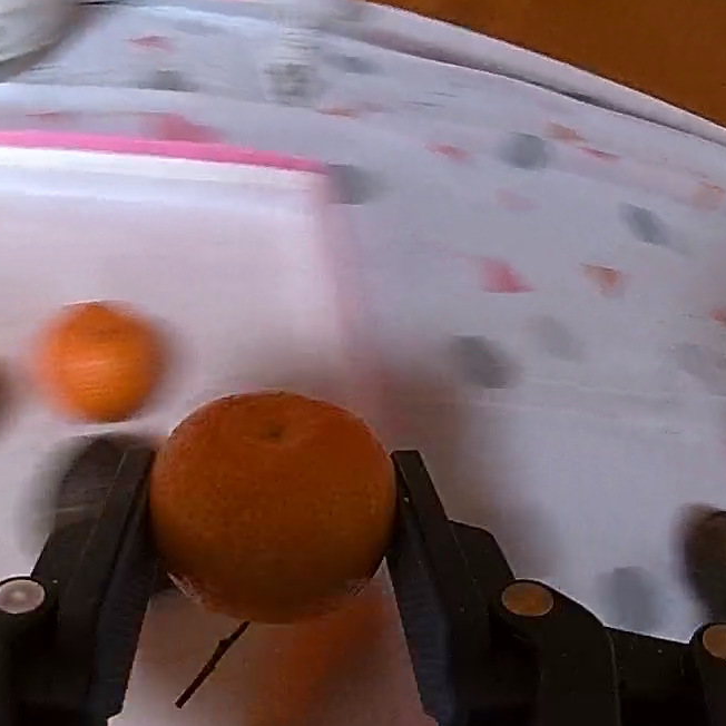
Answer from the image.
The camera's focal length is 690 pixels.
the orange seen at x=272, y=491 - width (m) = 0.037
